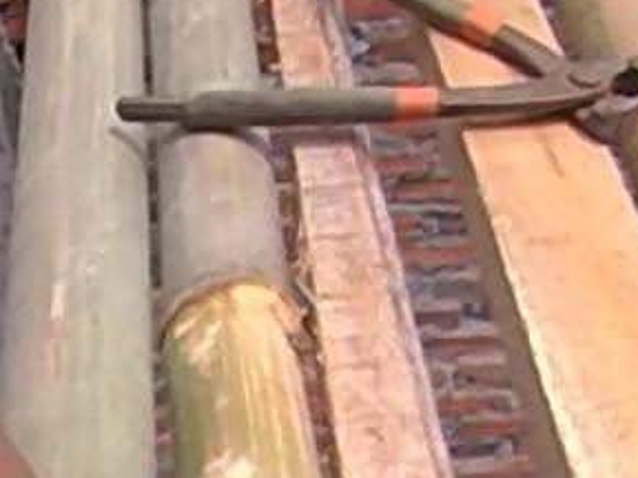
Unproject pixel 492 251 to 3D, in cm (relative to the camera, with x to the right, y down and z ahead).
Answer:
(6.5, 0.4, 47.7)

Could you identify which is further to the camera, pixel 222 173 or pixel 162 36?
pixel 162 36

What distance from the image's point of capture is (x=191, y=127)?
0.539 metres

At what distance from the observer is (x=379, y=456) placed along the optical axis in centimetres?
41.5

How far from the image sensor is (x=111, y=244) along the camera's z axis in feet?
1.612

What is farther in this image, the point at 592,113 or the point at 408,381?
the point at 592,113

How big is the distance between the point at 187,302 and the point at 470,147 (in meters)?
0.133

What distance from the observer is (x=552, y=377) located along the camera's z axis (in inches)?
16.95

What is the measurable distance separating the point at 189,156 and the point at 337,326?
4.28 inches

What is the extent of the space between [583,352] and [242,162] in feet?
0.541

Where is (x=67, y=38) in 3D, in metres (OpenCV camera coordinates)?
(-0.118, -0.094, 0.584)

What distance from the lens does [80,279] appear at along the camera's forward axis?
467 millimetres

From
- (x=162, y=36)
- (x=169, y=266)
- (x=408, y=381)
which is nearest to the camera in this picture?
(x=408, y=381)

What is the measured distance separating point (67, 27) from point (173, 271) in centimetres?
16.6

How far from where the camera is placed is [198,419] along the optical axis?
1.406 ft

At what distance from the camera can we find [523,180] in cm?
49.6

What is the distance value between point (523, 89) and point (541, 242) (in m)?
0.087

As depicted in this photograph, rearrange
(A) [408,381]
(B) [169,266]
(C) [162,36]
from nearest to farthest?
(A) [408,381] < (B) [169,266] < (C) [162,36]

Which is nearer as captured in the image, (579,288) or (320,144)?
(579,288)

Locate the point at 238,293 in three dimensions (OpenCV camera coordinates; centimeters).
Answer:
(-3.0, 2.0, 46.3)

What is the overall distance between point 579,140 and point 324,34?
137 millimetres

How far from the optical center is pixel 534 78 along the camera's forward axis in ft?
1.740

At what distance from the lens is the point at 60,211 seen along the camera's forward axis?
498mm
